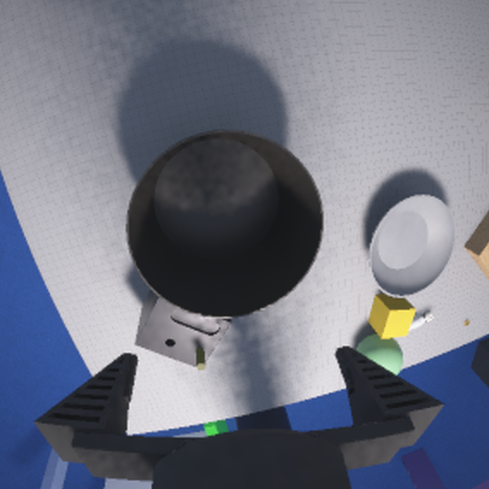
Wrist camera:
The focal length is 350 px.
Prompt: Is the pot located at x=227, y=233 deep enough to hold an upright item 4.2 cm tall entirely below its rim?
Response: yes

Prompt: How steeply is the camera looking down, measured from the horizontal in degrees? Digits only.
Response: 67

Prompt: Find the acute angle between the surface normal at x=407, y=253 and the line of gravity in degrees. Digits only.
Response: 1

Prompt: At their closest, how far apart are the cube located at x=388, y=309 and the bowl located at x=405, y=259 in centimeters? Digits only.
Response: 1.3

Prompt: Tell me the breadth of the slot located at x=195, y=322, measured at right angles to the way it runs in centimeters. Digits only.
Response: 1.6

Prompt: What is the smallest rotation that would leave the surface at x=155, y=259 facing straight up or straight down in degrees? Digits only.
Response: 84

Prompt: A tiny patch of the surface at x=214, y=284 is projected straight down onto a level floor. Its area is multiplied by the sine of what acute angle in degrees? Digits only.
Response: 7

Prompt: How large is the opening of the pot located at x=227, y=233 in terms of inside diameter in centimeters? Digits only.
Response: 14.4

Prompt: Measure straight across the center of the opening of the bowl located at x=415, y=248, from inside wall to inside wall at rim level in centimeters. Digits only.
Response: 12.0

